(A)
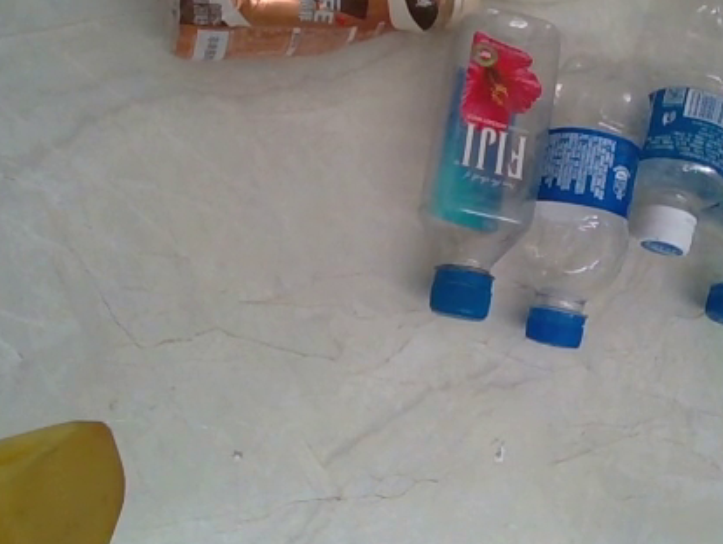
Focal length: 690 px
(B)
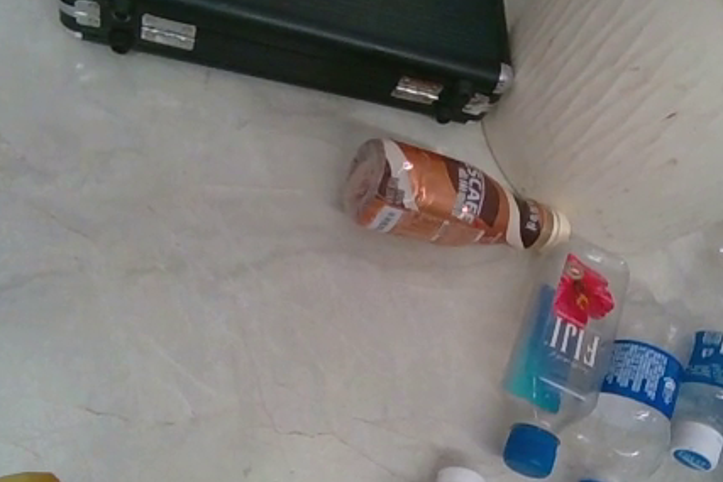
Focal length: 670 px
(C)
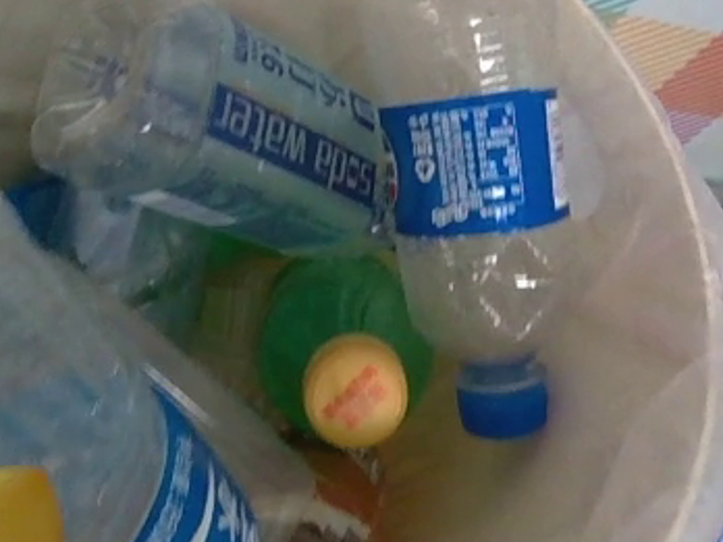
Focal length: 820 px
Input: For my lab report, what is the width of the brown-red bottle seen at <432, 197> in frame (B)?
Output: Approx. 5.4 cm.
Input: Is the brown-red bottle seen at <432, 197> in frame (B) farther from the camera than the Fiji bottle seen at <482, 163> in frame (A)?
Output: Yes.
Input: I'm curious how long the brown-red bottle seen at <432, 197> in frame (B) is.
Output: Approx. 16.7 cm.
